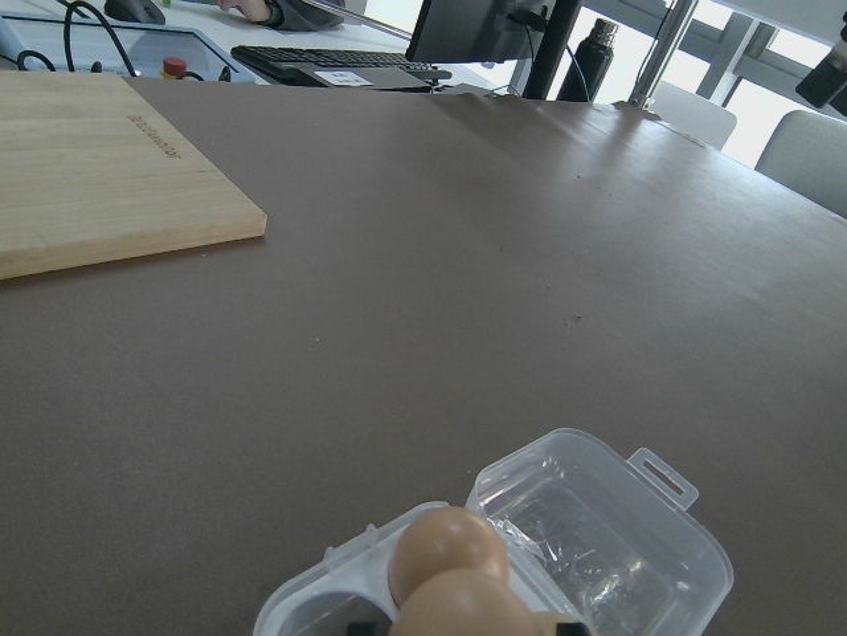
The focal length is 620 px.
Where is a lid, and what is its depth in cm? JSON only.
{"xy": [606, 533], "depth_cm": 30.1}
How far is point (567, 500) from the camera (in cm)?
31.3
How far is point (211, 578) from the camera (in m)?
0.231
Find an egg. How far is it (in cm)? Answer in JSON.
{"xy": [451, 537], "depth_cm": 20.6}
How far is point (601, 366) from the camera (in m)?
0.427
